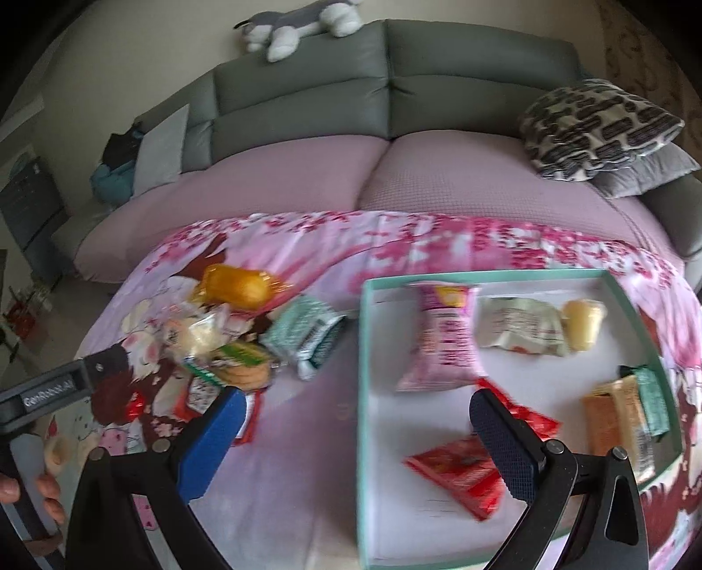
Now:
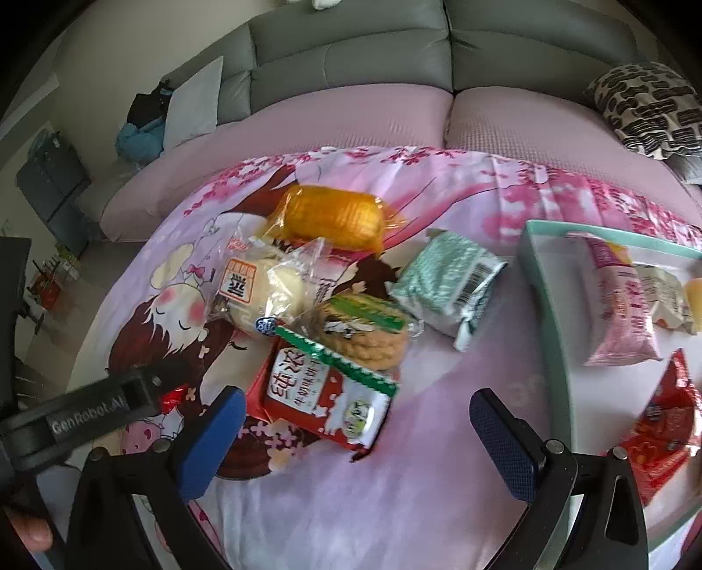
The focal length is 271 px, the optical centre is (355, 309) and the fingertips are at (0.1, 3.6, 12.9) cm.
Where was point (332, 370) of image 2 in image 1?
[221, 390]
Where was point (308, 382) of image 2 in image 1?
[209, 396]
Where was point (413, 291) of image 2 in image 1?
[275, 340]
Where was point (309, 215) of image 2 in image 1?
[220, 287]
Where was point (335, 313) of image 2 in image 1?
[221, 355]
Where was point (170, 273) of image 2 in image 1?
[134, 322]
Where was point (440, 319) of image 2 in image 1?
[289, 358]
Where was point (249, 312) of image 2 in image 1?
[179, 353]
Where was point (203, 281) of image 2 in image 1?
[157, 330]
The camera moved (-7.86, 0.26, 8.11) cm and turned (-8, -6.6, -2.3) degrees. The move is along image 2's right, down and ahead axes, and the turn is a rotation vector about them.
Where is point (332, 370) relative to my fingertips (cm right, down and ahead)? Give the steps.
Same point in image 1: (221, 390)
Lens distortion: too large to triangulate
Estimated depth ~ 13.6 cm
Right of the camera = (x - centre x) * depth / focal length = (332 - 355) * 13.6 / 271 = -1.2 cm
Down from the camera = (y - centre y) * depth / focal length = (370 - 309) * 13.6 / 271 = 3.1 cm
Offset = (right, down, depth) - fingertips = (-1.2, 3.1, 13.6) - (0.1, 3.6, 12.9) = (-1.3, -0.5, 0.7) cm
Between the fingers? maybe
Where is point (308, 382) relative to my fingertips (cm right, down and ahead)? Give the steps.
Same point in image 1: (209, 396)
Lens distortion: too large to triangulate
Estimated depth ~ 13.7 cm
Right of the camera ~ -2.5 cm
Down from the camera ~ 3.8 cm
Offset = (right, down, depth) - fingertips = (-2.5, 3.8, 13.7) - (0.1, 3.6, 12.9) = (-2.6, 0.2, 0.8) cm
Between the fingers? maybe
